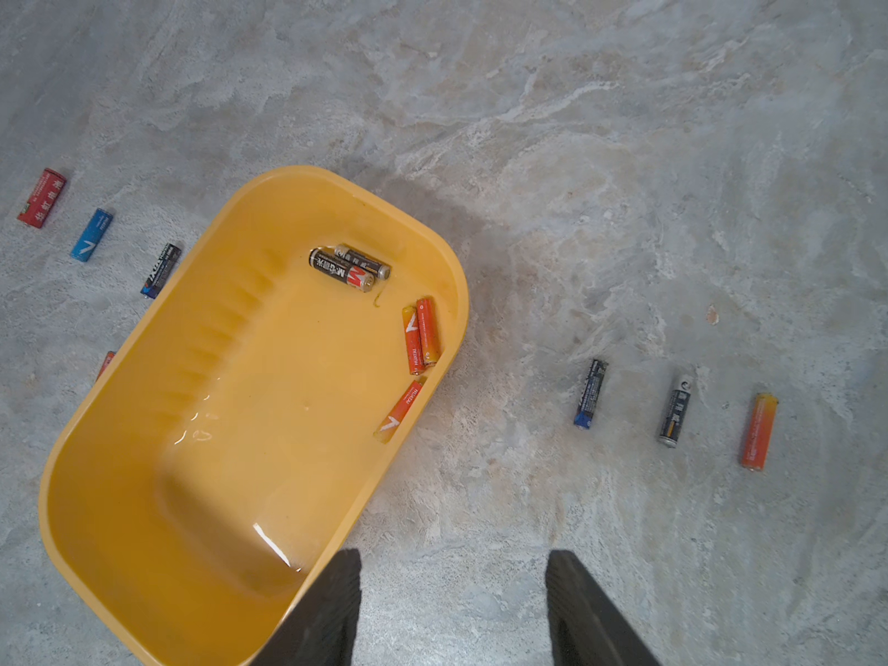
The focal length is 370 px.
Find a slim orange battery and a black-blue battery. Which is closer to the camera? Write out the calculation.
Slim orange battery: pixel (410, 327), depth ≈ 26.1 cm
Black-blue battery: pixel (100, 220), depth ≈ 31.8 cm
Comparison: 26.1 < 31.8
Closer: slim orange battery
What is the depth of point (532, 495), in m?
0.239
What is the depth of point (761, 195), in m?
0.260
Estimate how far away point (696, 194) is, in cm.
26.5
